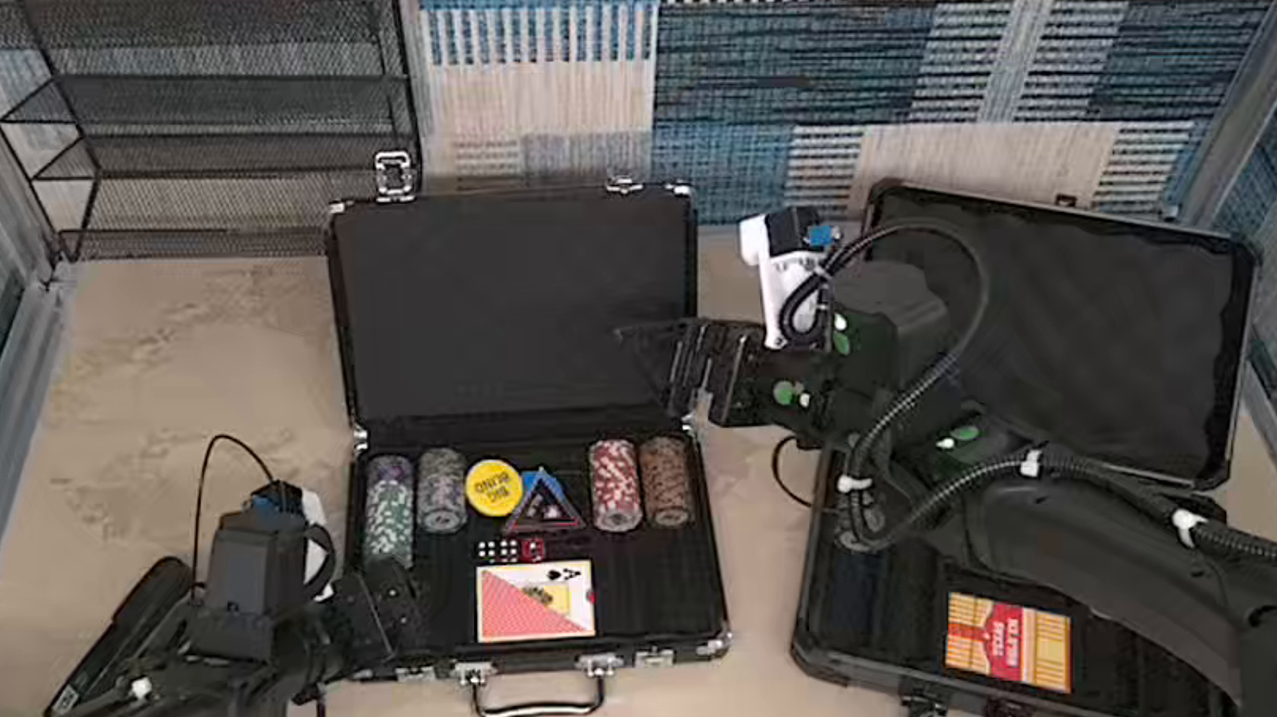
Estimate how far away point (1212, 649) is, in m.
0.521
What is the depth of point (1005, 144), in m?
1.204
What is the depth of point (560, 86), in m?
1.139
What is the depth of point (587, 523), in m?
0.990
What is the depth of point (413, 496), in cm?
99.2
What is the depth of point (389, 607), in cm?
85.3
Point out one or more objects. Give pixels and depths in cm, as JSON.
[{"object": "grey poker case", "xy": [1012, 659], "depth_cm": 90.4}, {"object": "orange card deck box", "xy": [1010, 641], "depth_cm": 91.5}, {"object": "black stapler", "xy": [143, 619], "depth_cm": 90.2}, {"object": "black wire mesh shelf", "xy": [185, 67], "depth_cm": 111.6}, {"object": "pink card deck", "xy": [517, 602], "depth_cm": 94.5}]
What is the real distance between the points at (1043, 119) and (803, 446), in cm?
58.2
